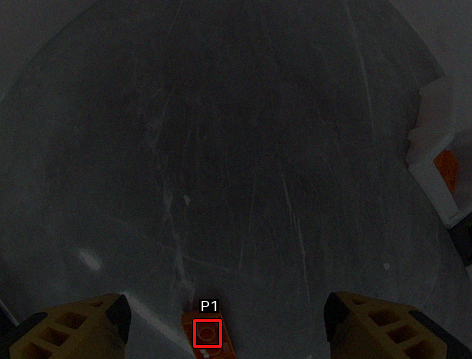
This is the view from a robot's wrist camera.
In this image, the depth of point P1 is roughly 6 inches.
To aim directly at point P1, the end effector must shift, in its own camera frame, down.
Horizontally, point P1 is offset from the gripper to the left.
